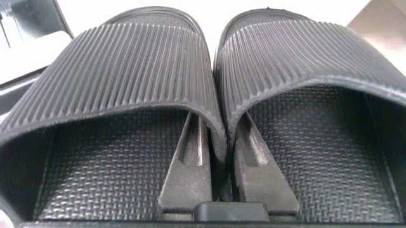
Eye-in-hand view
| measured depth of the spot at pixel x=315, y=110 | 13 cm |
| the spot at pixel x=318, y=110 range from camera | 13 cm |
| the spot at pixel x=284, y=120 ↔ the spot at pixel x=318, y=110 distance | 3 cm |
| the spot at pixel x=284, y=120 observed depth | 12 cm |
